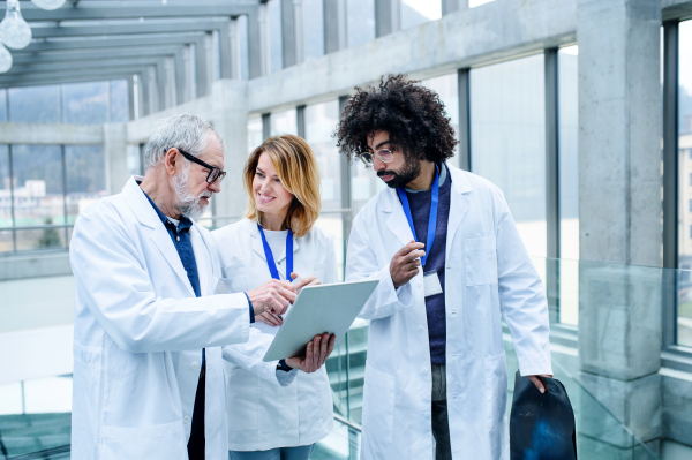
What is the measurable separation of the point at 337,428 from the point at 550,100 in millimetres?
4083

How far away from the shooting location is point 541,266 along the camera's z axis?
3.44 meters

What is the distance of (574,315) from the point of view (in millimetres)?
3529

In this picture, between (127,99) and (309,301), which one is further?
(127,99)

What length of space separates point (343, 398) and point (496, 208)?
132 inches

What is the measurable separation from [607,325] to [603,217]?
1.43 m

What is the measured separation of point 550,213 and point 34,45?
382 inches

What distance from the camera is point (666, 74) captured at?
486 centimetres

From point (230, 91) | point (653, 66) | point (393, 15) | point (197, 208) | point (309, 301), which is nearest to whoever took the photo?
point (309, 301)

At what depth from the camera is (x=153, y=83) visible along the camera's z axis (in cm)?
1555

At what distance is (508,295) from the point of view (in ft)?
6.72

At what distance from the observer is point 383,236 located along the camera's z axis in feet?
7.02

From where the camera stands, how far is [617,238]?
4559 millimetres

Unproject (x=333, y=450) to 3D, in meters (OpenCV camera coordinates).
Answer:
(-0.07, 1.27, 3.23)

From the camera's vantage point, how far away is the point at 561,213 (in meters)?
5.84

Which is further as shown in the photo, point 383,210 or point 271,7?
point 271,7

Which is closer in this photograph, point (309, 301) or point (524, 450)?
point (309, 301)

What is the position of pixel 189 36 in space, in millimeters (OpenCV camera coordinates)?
(-3428, -4250, 12281)

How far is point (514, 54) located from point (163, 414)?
17.9ft

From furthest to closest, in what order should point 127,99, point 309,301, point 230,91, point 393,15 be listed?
1. point 127,99
2. point 230,91
3. point 393,15
4. point 309,301

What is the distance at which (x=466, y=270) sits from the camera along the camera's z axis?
2.01m

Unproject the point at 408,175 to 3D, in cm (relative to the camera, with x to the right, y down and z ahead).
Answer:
(23, -20, 209)

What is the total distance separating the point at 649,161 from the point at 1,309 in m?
8.50
